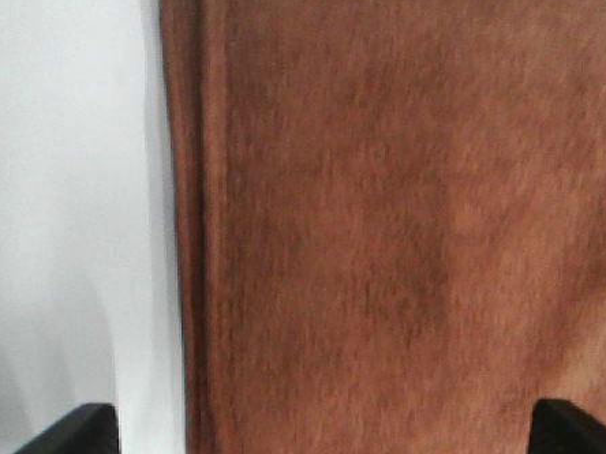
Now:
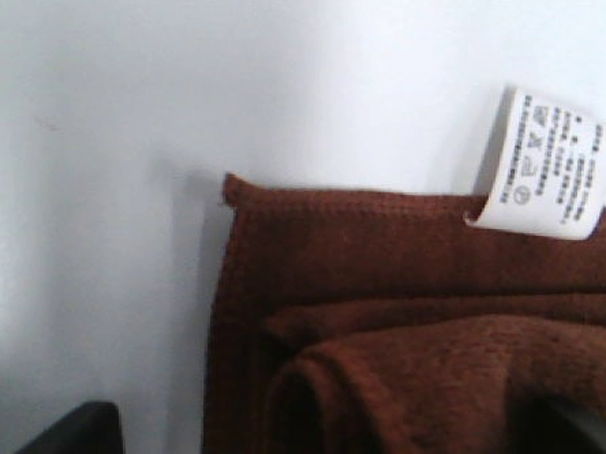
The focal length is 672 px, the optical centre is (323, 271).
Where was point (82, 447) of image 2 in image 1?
on the gripper
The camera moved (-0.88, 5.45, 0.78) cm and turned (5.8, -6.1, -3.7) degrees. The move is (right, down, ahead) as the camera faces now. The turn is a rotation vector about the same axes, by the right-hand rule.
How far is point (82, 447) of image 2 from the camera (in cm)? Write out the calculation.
Same point in image 1: it moves with the camera, so can't triangulate
Depth by eye: about 10.0 cm
